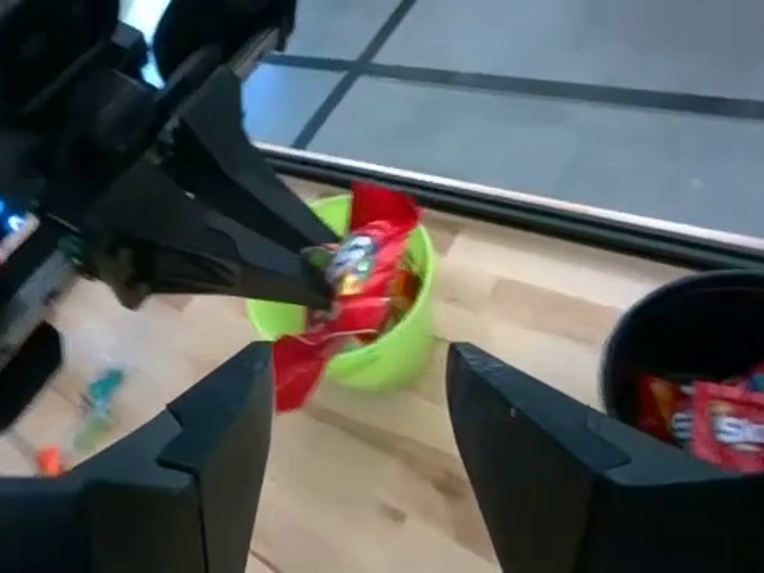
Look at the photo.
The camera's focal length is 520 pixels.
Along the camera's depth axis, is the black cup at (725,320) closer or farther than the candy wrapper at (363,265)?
farther

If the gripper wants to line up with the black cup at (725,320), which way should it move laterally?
right

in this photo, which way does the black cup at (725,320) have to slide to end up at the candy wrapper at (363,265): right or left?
left

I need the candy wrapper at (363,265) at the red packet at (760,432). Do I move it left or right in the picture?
right

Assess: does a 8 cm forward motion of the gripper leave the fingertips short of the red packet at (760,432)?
yes

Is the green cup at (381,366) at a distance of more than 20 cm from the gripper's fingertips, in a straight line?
yes

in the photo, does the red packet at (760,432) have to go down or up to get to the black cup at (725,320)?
up

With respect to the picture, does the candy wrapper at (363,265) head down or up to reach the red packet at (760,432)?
down

